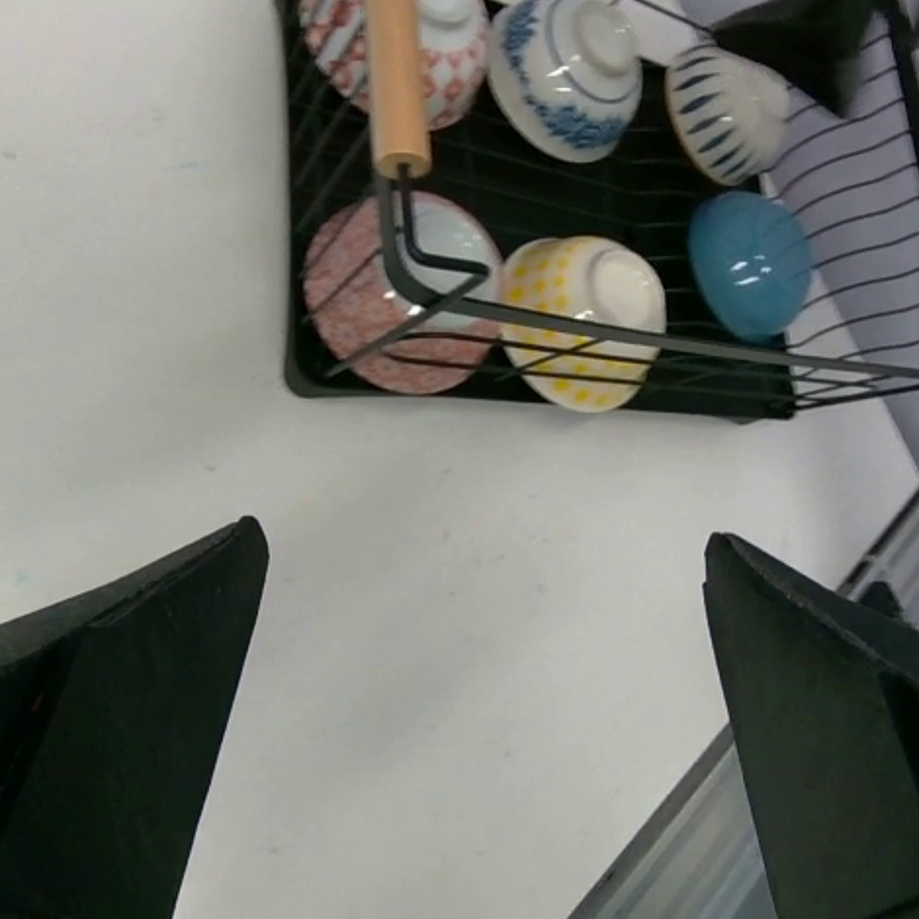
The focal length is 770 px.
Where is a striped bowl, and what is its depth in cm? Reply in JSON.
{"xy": [726, 102], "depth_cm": 55.6}
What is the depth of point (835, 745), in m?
0.09
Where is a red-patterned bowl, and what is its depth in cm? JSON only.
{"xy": [352, 304], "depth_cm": 38.8}
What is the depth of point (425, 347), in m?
0.40
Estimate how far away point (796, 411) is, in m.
0.64
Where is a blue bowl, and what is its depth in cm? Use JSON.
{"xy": [747, 245], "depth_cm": 55.0}
